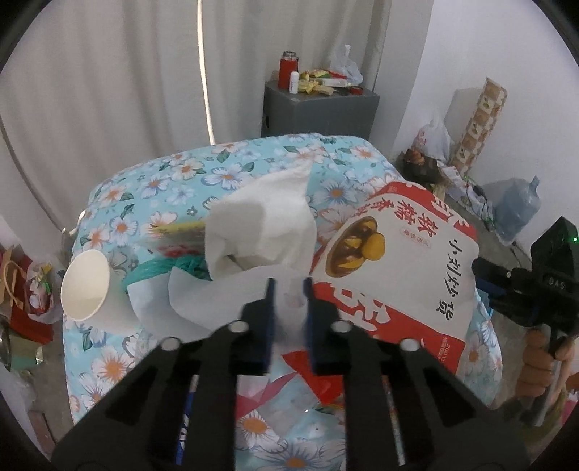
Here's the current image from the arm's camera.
ok so the surface at (x=470, y=161) and the surface at (x=113, y=295), which one is further away from the camera in this shot
the surface at (x=470, y=161)

What's the depth of the surface at (x=328, y=345) in this frame?
around 2.8 inches

Between the surface at (x=120, y=161) and the surface at (x=328, y=345), how far is it?
around 46.1 inches

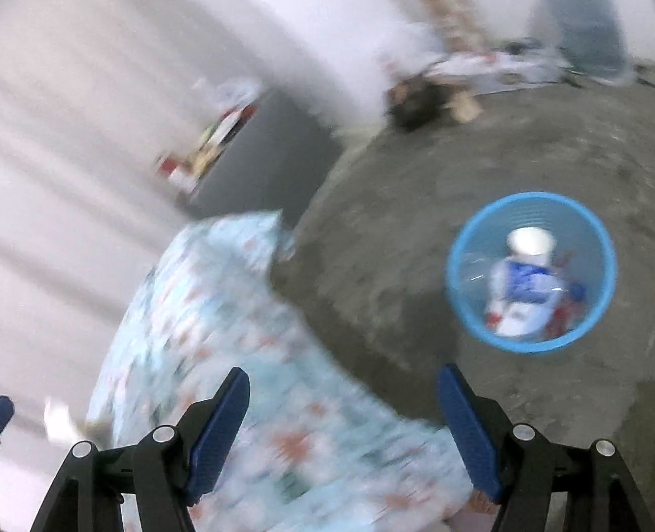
ok so the surface at (x=132, y=179) and the surface at (x=352, y=355), which one is further away from the camera in this shot
the surface at (x=132, y=179)

What's the depth of the surface at (x=281, y=173) in this frame?
around 43.0 inches

Between the surface at (x=562, y=398) and the surface at (x=132, y=179), how far is it?
around 56.1 inches

